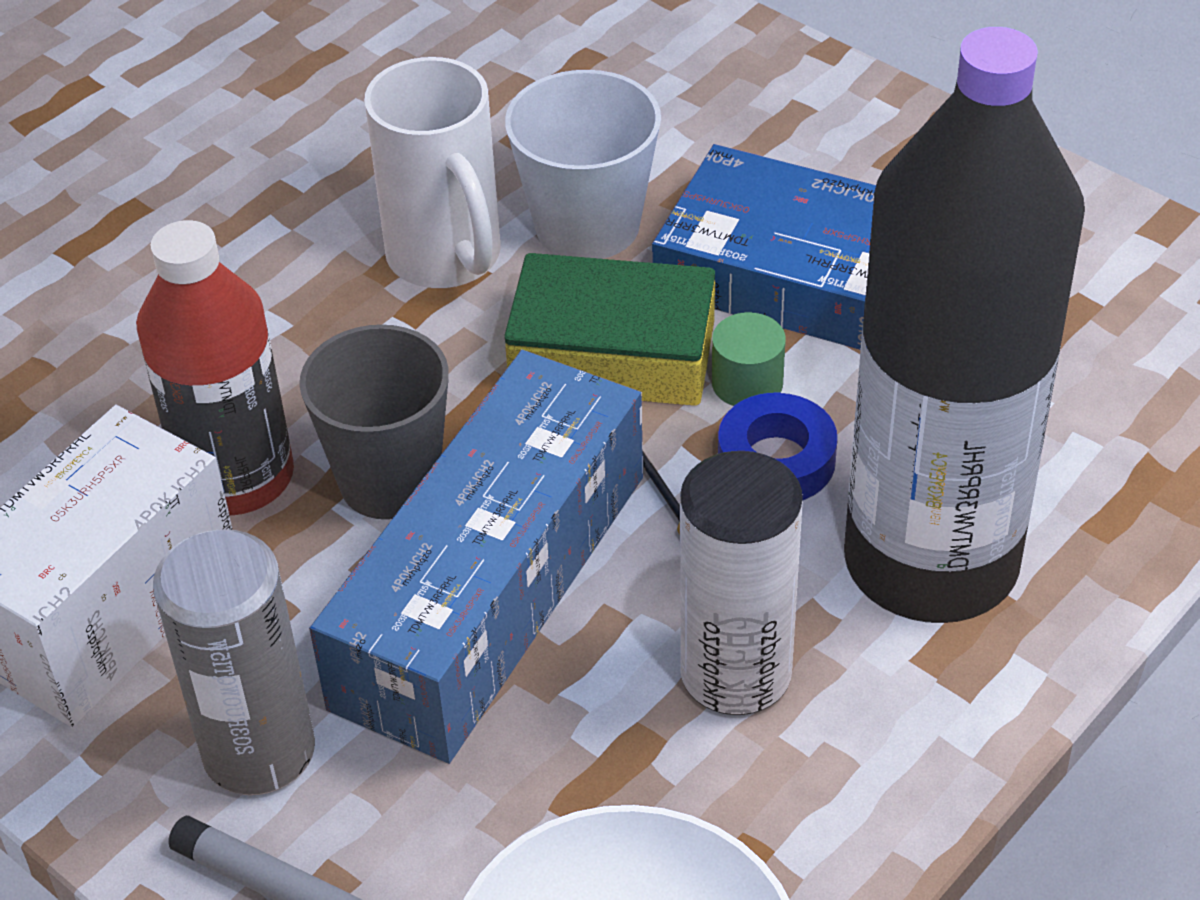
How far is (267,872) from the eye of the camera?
3.141 feet

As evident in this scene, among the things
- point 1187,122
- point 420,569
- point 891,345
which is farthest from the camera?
point 1187,122

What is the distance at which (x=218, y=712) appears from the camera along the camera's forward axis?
37.49 inches

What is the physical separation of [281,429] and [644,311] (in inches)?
7.93

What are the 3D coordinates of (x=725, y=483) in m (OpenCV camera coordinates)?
(0.054, 0.015, 0.947)

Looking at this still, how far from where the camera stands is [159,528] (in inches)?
40.36

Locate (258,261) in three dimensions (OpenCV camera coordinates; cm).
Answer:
(-19.6, -10.8, 124.9)

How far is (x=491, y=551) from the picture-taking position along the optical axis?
1014 millimetres

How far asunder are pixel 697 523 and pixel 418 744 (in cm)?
18.2

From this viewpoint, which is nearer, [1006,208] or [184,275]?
[1006,208]

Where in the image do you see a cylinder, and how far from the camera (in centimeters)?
(747, 357), 113.9 centimeters

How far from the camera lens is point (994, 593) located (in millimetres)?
1056

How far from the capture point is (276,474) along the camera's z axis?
1.117 metres

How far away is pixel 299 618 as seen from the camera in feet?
3.521

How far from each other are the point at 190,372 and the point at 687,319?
0.267 metres

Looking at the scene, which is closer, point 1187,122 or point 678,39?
point 678,39

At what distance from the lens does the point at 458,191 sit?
118.2cm

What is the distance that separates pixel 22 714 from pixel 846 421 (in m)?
0.444
